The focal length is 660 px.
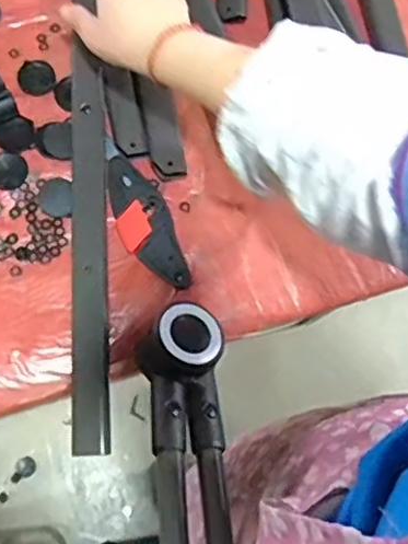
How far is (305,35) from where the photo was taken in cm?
42.1

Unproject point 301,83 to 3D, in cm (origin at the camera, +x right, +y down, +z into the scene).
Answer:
(6.1, -11.9, 41.4)

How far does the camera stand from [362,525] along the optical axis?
36.7 cm

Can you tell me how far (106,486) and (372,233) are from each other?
107.3 centimetres

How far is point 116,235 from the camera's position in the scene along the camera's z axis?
0.551 meters

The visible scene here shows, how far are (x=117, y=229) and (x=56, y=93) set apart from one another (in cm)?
14.5

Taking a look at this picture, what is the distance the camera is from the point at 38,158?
56.2 centimetres

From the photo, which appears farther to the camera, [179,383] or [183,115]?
[183,115]

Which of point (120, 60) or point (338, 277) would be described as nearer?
point (120, 60)

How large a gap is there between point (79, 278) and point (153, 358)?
0.095 metres

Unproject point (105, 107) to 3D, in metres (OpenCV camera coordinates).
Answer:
(-0.087, -0.146, 0.572)

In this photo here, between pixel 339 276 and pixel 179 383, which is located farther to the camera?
pixel 339 276

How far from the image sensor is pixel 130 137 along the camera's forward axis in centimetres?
57.0

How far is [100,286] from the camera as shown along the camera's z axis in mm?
543

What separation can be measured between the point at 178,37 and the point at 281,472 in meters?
0.338

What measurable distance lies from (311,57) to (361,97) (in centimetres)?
4.7

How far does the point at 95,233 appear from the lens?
1.810ft

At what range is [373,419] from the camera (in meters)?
0.499

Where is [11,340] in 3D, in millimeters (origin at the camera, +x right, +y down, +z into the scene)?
(-152, 54, 520)

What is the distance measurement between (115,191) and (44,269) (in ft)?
0.294

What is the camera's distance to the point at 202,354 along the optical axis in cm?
48.6
